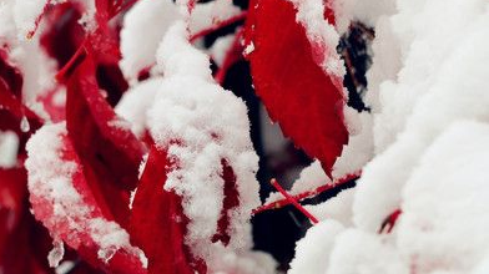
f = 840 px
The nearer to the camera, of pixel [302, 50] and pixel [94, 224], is pixel [302, 50].
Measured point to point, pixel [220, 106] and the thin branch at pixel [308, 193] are 59 millimetres apart.
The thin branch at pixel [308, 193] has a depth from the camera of 340 millimetres.
